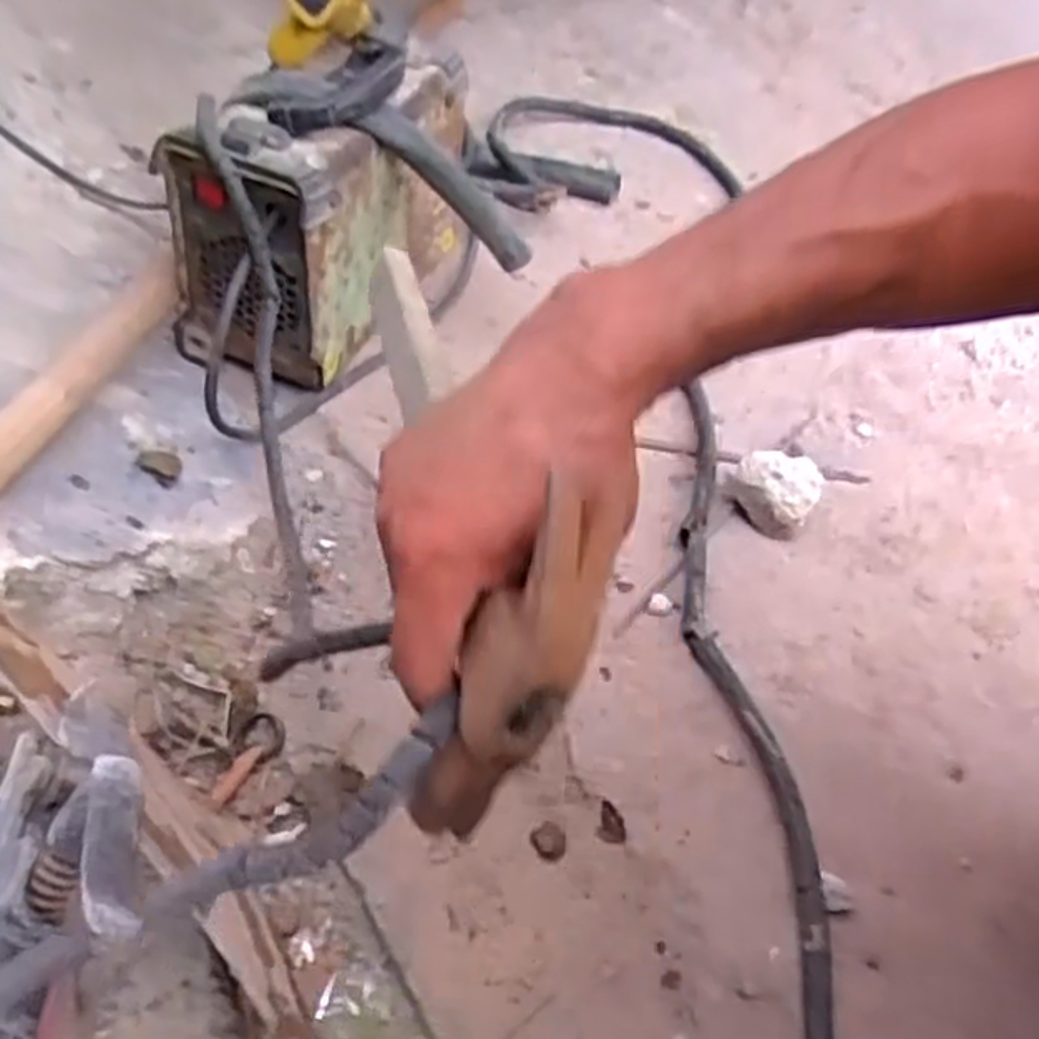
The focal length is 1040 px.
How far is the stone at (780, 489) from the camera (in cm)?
79.4
